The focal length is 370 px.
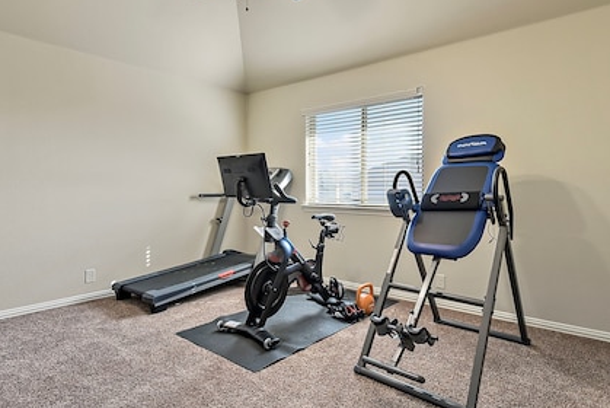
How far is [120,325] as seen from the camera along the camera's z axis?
3.31m

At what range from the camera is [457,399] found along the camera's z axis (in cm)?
217

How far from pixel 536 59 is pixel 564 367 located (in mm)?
2391

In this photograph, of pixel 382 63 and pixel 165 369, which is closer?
pixel 165 369

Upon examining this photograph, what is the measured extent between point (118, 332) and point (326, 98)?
3.28m

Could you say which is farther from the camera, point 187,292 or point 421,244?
point 187,292

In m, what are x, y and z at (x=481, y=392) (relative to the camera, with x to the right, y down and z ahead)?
(1.04, 1.10, 2.24)

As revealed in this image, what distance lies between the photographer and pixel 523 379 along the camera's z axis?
2.36 metres

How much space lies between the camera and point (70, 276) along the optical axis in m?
3.87

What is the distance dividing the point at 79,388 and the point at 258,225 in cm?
319

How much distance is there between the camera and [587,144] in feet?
9.34

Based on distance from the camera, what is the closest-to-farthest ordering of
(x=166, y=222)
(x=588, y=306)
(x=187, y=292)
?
1. (x=588, y=306)
2. (x=187, y=292)
3. (x=166, y=222)

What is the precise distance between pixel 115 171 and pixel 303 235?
7.77 ft

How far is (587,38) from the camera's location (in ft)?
9.14

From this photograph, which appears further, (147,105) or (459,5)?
(147,105)

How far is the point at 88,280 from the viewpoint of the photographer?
157 inches

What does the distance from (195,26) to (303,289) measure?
3077 millimetres

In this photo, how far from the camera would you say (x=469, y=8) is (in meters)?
3.07

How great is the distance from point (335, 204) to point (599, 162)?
2568 mm

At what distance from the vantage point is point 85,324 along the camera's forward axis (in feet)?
11.0

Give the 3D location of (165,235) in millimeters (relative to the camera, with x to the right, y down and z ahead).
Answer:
(-1721, 364, 4630)

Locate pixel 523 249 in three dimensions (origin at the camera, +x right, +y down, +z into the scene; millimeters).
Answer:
(1878, 380, 3170)

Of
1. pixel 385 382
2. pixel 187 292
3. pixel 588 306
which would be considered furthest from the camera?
pixel 187 292
